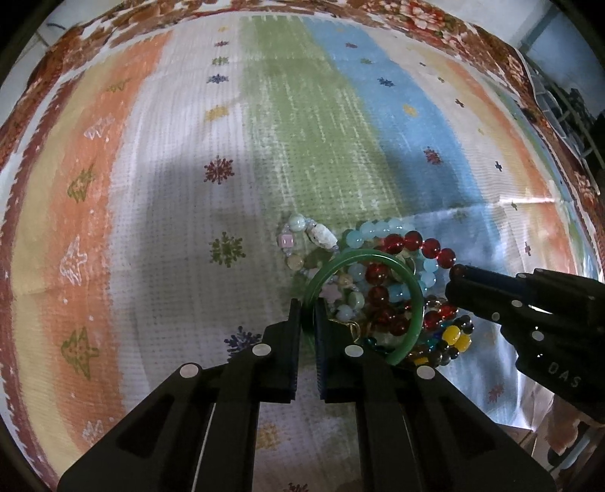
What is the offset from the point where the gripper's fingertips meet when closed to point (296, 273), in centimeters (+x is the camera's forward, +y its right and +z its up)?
(0.7, -0.6, 2.1)

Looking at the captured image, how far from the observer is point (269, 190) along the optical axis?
150 mm

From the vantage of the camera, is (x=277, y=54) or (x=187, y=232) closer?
(x=187, y=232)

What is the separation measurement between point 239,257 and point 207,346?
5.6cm

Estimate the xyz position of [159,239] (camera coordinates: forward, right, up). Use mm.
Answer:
(127, -94, 7)

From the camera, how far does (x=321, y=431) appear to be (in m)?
0.112

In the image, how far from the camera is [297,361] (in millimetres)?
78

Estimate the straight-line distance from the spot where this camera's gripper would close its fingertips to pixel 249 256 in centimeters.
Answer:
4.6

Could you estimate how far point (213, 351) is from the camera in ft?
0.377

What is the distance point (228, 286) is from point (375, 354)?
0.089 m

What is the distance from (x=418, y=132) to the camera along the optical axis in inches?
7.68

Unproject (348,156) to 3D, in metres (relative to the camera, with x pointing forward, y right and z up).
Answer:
(0.169, 0.032, 0.073)

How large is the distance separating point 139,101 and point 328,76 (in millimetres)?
202

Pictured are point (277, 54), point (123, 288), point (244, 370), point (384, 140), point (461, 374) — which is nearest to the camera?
point (244, 370)

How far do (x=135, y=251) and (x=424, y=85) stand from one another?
38.2 cm

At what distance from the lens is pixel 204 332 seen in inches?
4.62

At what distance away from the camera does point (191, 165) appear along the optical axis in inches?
5.67

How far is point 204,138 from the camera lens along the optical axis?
152 mm

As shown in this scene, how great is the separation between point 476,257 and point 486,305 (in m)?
0.092

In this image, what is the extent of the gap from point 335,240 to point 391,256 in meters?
0.034

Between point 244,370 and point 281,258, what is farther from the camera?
point 281,258

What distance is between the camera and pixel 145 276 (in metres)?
0.118

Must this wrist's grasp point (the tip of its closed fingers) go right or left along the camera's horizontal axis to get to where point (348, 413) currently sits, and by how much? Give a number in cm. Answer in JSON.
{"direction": "right", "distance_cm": 2.6}

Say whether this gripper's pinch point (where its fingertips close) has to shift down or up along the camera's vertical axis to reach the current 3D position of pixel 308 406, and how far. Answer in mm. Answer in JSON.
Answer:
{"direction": "down", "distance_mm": 58}

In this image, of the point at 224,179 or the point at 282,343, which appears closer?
the point at 282,343

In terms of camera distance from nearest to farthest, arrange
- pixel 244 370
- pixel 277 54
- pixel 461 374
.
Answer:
pixel 244 370, pixel 461 374, pixel 277 54

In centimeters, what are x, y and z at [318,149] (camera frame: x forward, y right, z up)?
(16.6, 0.9, 7.7)
